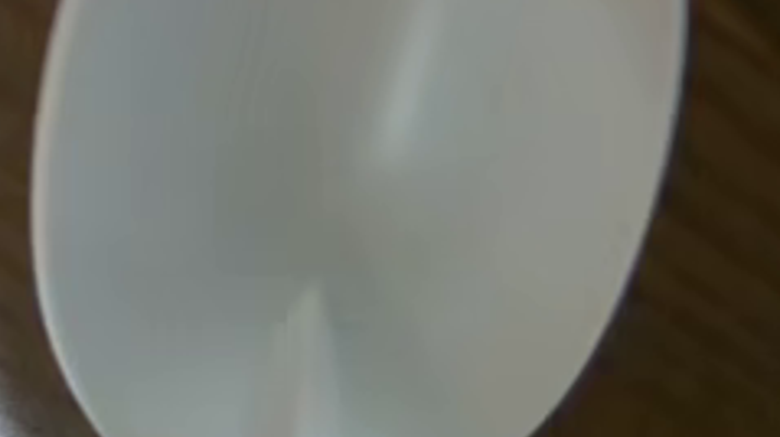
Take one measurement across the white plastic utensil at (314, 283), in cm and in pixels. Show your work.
Real span ≈ 3.9 cm
Opposite edges: (40, 283), (621, 283)
Apparent span = 621 − 40 = 581 px
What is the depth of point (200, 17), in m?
0.06
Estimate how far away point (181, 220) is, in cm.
6.9
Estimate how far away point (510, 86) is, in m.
0.07
